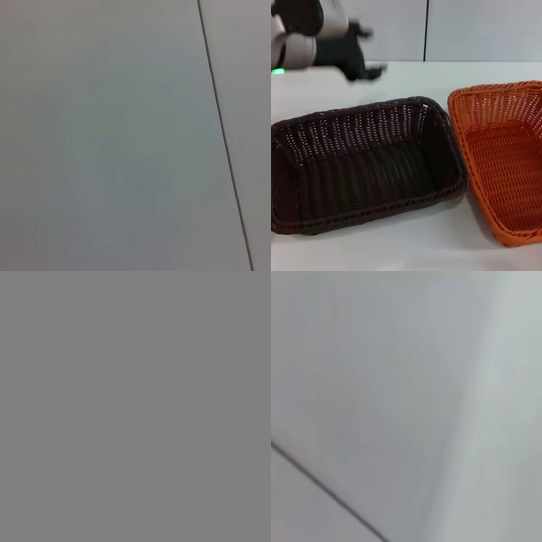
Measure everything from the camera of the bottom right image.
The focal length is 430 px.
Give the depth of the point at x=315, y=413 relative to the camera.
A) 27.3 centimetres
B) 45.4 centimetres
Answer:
B
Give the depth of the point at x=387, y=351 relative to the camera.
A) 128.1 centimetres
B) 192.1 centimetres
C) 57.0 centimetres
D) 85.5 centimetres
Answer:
C
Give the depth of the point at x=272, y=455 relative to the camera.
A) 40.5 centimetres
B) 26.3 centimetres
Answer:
A
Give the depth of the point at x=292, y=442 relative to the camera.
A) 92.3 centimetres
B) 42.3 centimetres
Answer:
B
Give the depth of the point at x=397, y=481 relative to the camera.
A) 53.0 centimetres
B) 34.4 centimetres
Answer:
A
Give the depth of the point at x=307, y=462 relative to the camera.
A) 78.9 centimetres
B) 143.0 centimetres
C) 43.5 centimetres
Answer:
C
